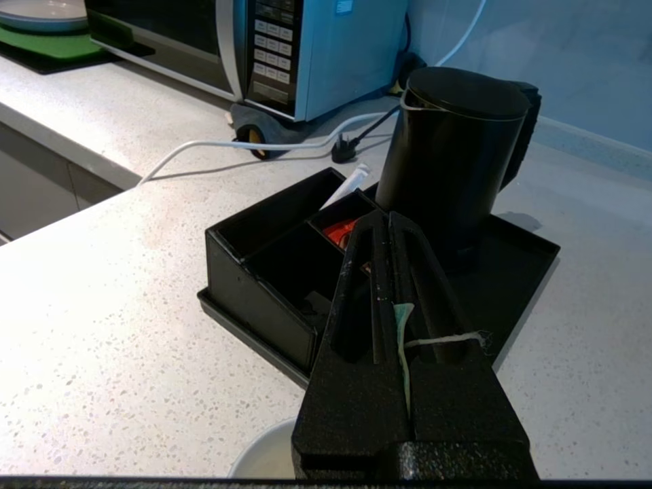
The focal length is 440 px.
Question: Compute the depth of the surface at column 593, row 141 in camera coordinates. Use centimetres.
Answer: 77.8cm

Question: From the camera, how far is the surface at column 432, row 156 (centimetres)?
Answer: 41.0cm

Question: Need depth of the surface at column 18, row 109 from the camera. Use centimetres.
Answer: 68.0cm

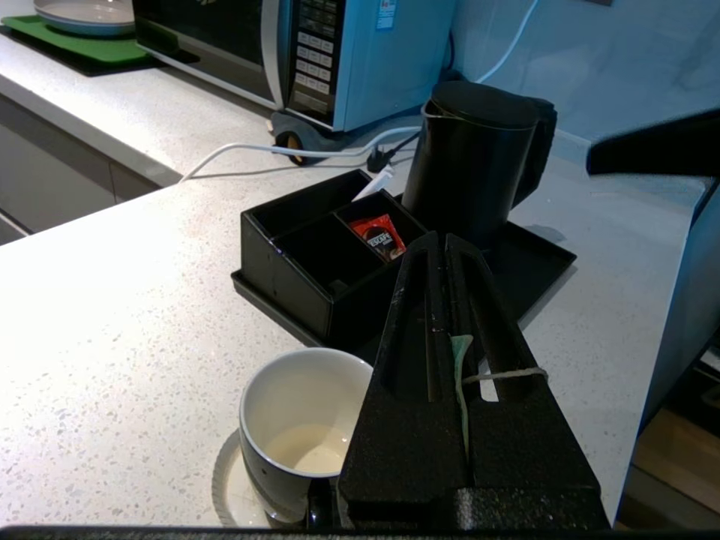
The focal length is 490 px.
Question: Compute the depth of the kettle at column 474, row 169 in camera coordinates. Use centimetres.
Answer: 49.6cm

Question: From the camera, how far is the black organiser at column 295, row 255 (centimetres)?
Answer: 46.8cm

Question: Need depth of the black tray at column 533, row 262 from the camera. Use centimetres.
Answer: 61.5cm

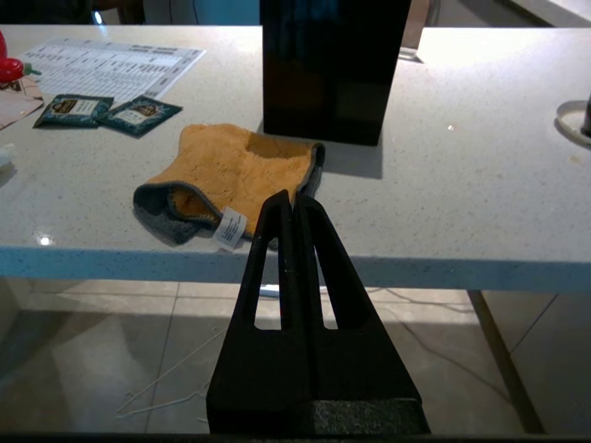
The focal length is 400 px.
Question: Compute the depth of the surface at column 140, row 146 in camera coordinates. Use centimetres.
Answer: 40.2cm

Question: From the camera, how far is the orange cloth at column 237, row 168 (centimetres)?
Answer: 36.3cm

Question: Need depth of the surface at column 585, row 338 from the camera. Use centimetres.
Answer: 93.7cm

